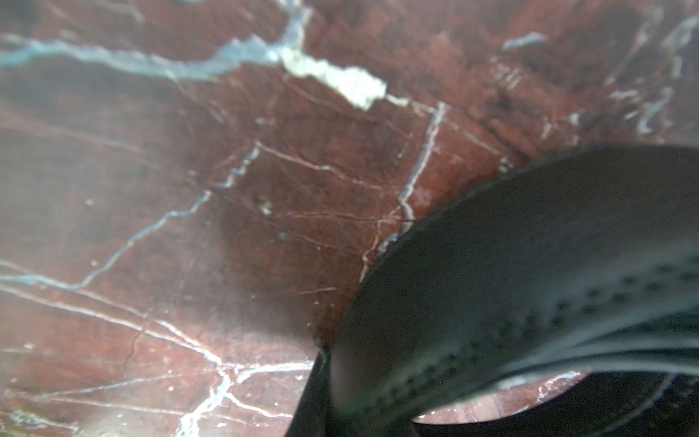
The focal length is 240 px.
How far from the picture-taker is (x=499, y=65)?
50mm

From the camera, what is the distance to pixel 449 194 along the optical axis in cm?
6.4

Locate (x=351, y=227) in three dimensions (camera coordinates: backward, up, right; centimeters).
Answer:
(-6.7, -0.2, 0.1)

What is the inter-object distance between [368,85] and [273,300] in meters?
0.064

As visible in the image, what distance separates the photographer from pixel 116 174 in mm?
54

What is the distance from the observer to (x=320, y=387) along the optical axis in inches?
2.87

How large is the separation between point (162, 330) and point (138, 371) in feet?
0.089

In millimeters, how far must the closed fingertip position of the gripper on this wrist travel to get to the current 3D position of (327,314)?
24

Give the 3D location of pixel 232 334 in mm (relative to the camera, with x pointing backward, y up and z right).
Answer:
(-85, -38, -40)

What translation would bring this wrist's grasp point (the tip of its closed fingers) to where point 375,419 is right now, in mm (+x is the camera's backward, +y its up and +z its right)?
(41, 9, 6)

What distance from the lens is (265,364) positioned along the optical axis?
9.6cm

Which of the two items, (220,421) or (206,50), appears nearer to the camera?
(206,50)

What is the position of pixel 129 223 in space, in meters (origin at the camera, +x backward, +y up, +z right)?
(-0.061, -0.001, -0.054)

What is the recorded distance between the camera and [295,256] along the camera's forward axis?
7.0cm

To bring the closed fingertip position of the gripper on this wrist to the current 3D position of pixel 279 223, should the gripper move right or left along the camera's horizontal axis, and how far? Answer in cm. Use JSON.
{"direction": "left", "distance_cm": 1.8}

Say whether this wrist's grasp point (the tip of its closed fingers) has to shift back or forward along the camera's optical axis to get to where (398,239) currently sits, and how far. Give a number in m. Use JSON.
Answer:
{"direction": "back", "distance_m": 0.025}

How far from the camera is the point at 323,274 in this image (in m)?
0.075

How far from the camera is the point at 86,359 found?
85 mm

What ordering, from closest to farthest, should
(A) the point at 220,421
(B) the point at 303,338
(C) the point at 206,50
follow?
(C) the point at 206,50 < (B) the point at 303,338 < (A) the point at 220,421

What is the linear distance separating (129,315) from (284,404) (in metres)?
0.075

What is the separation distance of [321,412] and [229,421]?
0.086m

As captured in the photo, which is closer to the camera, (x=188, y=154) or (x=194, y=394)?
(x=188, y=154)

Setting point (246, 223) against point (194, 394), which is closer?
point (246, 223)

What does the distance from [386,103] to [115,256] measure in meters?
0.078

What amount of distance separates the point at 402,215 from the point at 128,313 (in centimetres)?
8.8

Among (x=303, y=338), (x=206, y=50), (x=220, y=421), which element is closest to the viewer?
(x=206, y=50)

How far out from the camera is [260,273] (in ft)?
0.237
